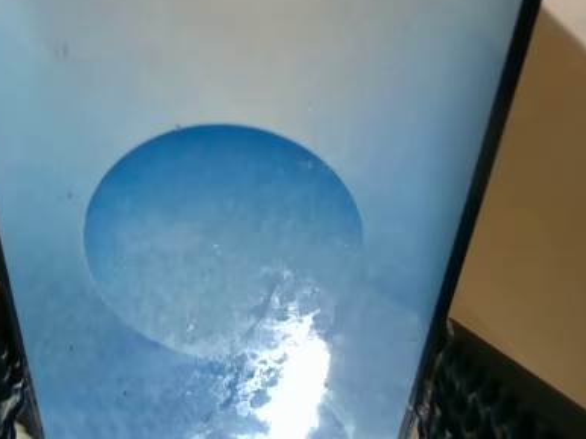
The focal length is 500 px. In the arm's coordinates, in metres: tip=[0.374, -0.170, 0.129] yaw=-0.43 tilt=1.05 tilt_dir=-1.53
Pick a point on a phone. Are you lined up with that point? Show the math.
Phone: at (234, 61)
Spot straight below the gripper: (222, 340)
Error right in the picture: about 0.026 m
Error up in the picture: about 0.040 m
Picture right, in the arm's axes = (cos(yaw), sin(yaw)) = (cos(-0.43), sin(-0.43)) = (0.909, -0.417)
Picture up, in the arm's axes = (-sin(yaw), cos(yaw)) = (0.417, 0.909)
Move = error right * picture right + error up * picture up = 0.026 * (0.909, -0.417) + 0.040 * (0.417, 0.909) = (0.040, 0.026) m
Target = tip + move = (0.374, -0.170) + (0.040, 0.026) = (0.414, -0.144) m
Length of the move = sqrt(0.040^2 + 0.026^2) = 0.048 m
Lined up (within 0.02 m)? 0.048 >= 0.02, so no
